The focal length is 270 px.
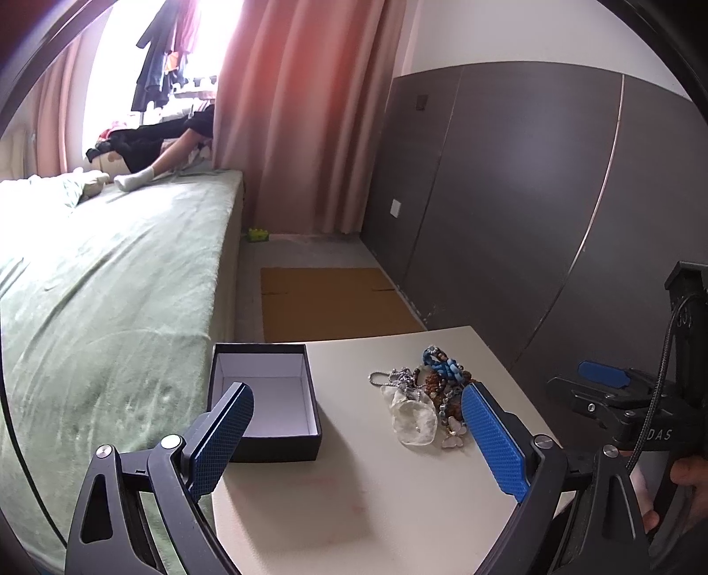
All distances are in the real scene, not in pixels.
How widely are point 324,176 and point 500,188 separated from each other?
3.514 feet

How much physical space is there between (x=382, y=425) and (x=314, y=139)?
1494mm

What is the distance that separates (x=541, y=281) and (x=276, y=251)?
134.8 cm

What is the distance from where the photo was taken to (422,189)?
115.9cm

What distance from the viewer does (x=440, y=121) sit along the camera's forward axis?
3.159 feet

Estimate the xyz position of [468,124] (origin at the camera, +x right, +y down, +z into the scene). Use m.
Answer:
(0.437, -0.714, 0.821)

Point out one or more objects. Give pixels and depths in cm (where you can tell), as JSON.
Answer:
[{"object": "white sock", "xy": [137, 179], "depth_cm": 88.4}, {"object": "open black box", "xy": [265, 399], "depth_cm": 29.0}, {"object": "dark panelled wall", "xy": [532, 198], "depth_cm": 63.8}, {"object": "small white table", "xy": [363, 486], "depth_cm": 23.0}, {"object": "green sheet", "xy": [101, 288]}]

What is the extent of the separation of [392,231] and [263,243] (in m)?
0.781

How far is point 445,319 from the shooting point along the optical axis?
3.525 feet

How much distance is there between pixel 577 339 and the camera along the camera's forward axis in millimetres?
534

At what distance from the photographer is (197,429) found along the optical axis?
0.075m

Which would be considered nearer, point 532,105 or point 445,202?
point 532,105

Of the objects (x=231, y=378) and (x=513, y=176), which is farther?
(x=513, y=176)

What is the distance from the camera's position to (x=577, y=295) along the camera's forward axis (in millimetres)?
534

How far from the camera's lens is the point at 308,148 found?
1331 mm

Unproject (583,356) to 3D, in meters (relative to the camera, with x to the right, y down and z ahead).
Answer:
(0.585, 0.126, 0.512)

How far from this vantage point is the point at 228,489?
19.4cm

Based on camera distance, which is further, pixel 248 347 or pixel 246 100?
pixel 246 100
